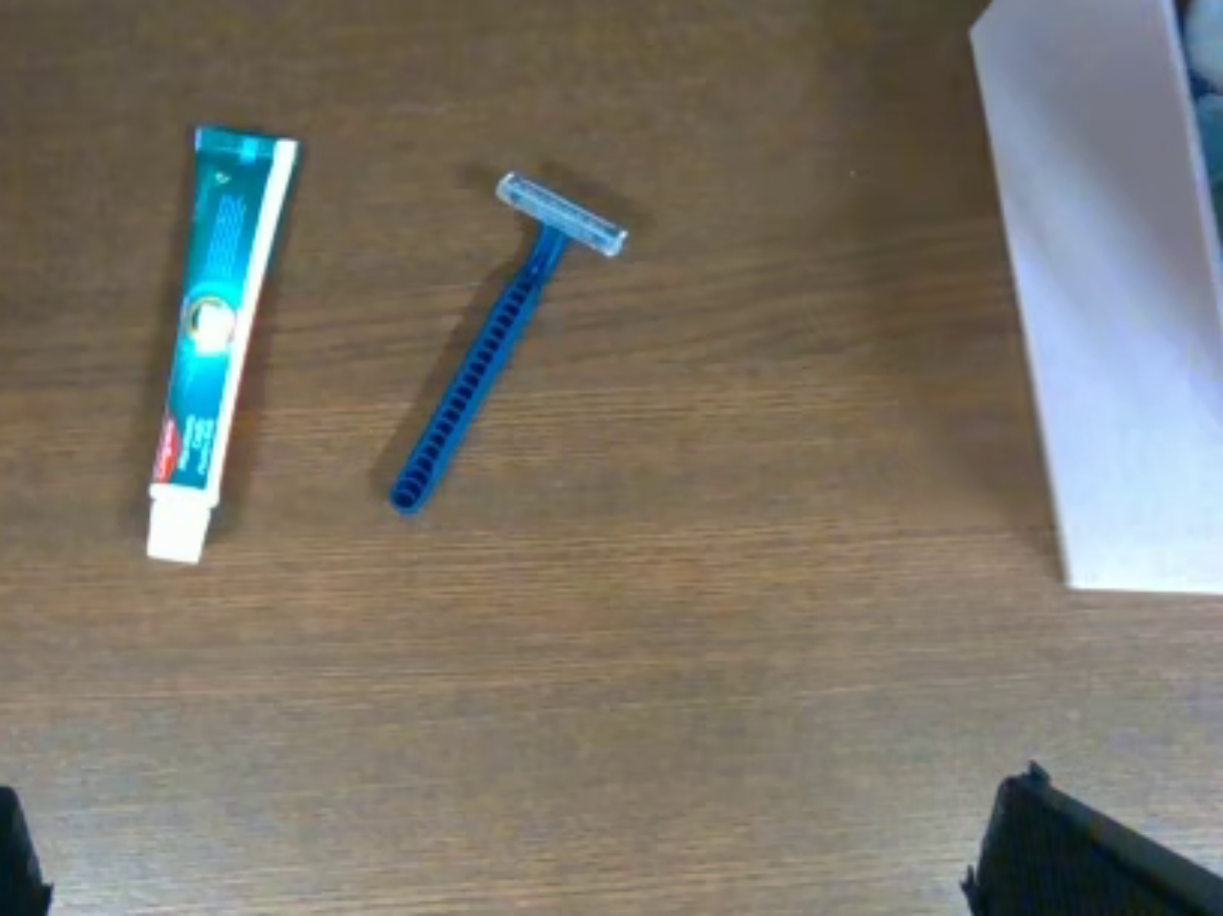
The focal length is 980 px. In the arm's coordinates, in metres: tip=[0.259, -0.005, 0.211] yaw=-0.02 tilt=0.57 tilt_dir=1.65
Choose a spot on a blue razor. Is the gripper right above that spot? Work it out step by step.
Blue razor: at (524, 193)
Going straight down, the gripper lands at: (550, 671)
Offset right in the image: about -0.009 m
Offset up in the image: about 0.153 m
Image right, in the arm's axes = (cos(yaw), sin(yaw)) = (cos(-0.02), sin(-0.02)) = (1.000, -0.020)
Image up, in the arm's axes = (-sin(yaw), cos(yaw)) = (0.020, 1.000)
Move = offset right * image right + offset up * image up = -0.009 * (1.000, -0.020) + 0.153 * (0.020, 1.000) = (-0.006, 0.153) m
Target = tip + move = (0.259, -0.005) + (-0.006, 0.153) = (0.253, 0.148) m
Distance to move = sqrt((-0.006)^2 + 0.153^2) = 0.153 m
Lined up (within 0.02 m)? 0.153 >= 0.02, so no
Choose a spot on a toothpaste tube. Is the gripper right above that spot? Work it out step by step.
Toothpaste tube: at (244, 163)
Going straight down, the gripper lands at: (550, 671)
Offset right in the image: about -0.103 m
Offset up in the image: about 0.167 m
Image right, in the arm's axes = (cos(yaw), sin(yaw)) = (cos(-0.02), sin(-0.02)) = (1.000, -0.020)
Image up, in the arm's axes = (-sin(yaw), cos(yaw)) = (0.020, 1.000)
Move = offset right * image right + offset up * image up = -0.103 * (1.000, -0.020) + 0.167 * (0.020, 1.000) = (-0.100, 0.169) m
Target = tip + move = (0.259, -0.005) + (-0.100, 0.169) = (0.159, 0.164) m
Distance to move = sqrt((-0.100)^2 + 0.169^2) = 0.196 m
Lined up (within 0.02 m)? 0.196 >= 0.02, so no
